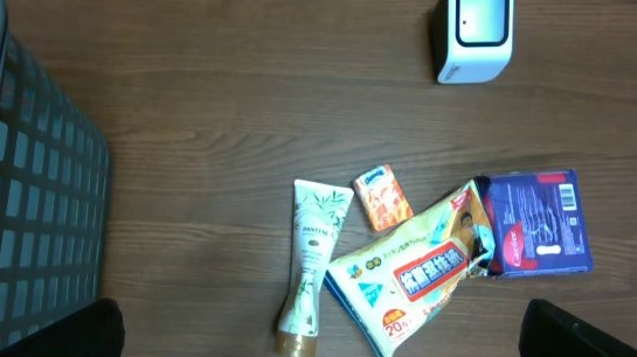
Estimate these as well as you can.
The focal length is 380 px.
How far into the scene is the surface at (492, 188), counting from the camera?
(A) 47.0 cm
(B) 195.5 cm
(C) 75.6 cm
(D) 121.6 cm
A

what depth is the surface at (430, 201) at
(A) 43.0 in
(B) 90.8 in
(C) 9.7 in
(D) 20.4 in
D

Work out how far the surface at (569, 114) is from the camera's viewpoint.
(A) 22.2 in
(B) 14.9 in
A

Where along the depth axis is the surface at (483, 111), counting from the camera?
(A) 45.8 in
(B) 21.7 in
B

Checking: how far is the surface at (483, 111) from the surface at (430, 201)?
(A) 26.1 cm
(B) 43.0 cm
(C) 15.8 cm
C

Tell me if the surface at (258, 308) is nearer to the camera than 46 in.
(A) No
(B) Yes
B

